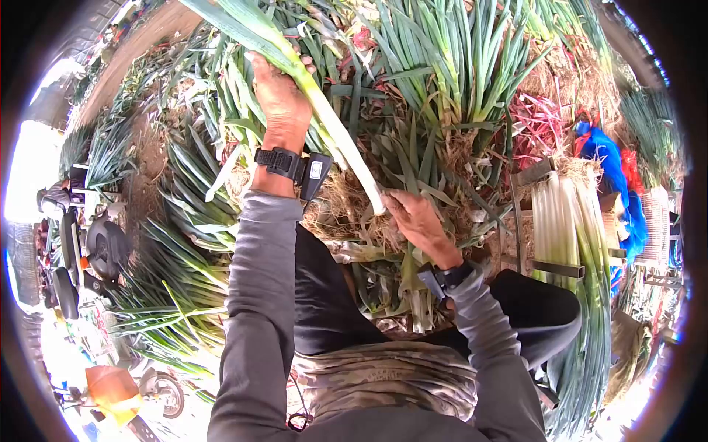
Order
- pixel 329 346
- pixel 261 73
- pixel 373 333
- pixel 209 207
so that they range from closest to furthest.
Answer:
1. pixel 261 73
2. pixel 329 346
3. pixel 373 333
4. pixel 209 207

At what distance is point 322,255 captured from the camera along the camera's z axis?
0.394m

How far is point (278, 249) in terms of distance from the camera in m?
0.297

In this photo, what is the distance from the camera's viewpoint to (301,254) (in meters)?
0.363

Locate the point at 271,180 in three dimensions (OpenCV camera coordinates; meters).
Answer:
(-0.106, -0.062, 0.282)

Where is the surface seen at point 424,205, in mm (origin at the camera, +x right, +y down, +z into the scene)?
(120, -37, 363)

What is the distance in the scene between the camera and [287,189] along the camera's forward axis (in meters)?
0.300

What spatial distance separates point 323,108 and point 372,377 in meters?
0.461

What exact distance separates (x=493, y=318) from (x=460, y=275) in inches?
3.78

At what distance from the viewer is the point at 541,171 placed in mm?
421

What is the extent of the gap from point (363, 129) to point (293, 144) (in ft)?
1.686

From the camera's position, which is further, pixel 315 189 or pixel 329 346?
pixel 329 346

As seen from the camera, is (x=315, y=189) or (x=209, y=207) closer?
(x=315, y=189)

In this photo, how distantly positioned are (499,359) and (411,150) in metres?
0.613

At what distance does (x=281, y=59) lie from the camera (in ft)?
0.801

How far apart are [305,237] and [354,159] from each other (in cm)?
15.4

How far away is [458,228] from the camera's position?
2.243ft

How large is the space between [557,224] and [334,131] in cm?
58.4

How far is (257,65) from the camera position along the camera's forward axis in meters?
0.230

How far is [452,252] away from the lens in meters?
0.347

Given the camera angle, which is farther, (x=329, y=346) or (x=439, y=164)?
(x=439, y=164)

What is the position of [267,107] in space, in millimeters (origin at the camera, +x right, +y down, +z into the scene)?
(-112, -159, 253)

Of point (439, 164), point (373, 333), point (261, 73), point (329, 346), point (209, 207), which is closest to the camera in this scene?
point (261, 73)
